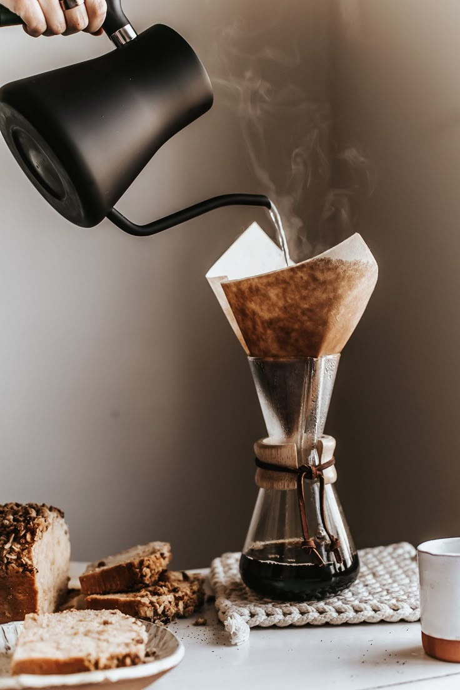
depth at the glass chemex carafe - 903mm
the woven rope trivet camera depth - 884mm
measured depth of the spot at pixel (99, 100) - 775mm
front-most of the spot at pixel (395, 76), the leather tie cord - the leather tie cord
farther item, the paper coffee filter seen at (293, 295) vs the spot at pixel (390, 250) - the spot at pixel (390, 250)
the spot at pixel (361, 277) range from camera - 880mm
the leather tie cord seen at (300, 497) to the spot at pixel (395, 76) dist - 537mm
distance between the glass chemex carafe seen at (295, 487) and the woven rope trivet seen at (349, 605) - 110mm
